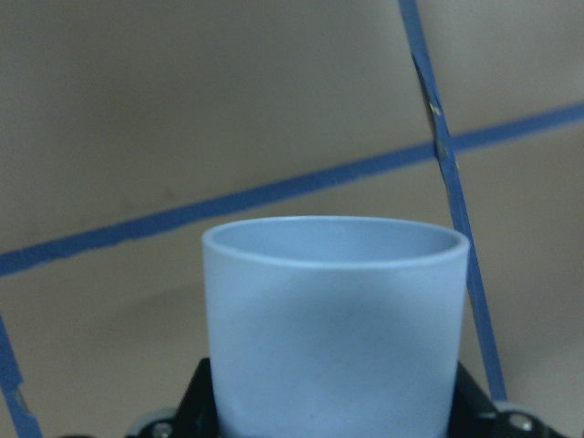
Could you figure out which of the pale blue-white cup near [337, 319] and the surface at [261, 140] is farther away? (Use can't see it if it's out of view.)
the surface at [261, 140]
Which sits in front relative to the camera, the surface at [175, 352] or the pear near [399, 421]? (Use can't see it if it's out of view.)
can't see it
Let me know the depth of the surface at [324, 297]. In millimeters, please.
123 millimetres
